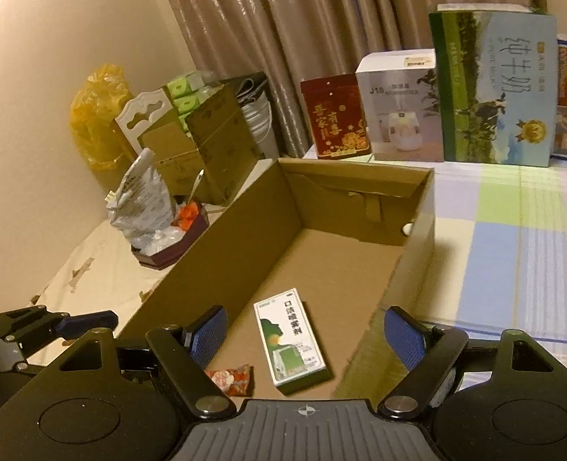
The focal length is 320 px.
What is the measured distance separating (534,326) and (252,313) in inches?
13.88

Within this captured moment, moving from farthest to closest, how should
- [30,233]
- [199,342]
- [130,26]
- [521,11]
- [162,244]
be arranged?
[130,26] > [30,233] > [162,244] > [521,11] > [199,342]

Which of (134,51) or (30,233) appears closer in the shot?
(30,233)

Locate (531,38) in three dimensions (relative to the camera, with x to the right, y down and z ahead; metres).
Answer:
(0.350, -0.283, 0.298)

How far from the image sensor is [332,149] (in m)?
0.622

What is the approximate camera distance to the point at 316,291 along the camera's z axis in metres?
0.417

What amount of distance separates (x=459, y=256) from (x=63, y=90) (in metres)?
1.713

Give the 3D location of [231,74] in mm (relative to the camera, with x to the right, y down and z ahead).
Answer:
(-317, -907, 1715)

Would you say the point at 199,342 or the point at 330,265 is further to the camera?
the point at 330,265

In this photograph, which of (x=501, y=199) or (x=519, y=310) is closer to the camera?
(x=519, y=310)

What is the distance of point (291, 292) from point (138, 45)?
1.820m

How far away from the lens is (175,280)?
0.333m

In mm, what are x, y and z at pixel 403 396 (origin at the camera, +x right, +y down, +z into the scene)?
(25, 35, 58)

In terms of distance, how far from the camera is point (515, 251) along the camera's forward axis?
1.131 feet

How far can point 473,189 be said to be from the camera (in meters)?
0.454

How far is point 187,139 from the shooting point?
109.1 centimetres

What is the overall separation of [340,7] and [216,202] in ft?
3.353

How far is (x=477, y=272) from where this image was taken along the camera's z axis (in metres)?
0.349

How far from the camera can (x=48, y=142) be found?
47.13 inches

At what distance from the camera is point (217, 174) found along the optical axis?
122.0 centimetres

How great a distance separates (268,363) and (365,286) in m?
0.155

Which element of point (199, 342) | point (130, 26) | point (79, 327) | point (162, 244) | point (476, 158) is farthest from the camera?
point (130, 26)

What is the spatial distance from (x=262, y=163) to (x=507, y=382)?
4.901ft
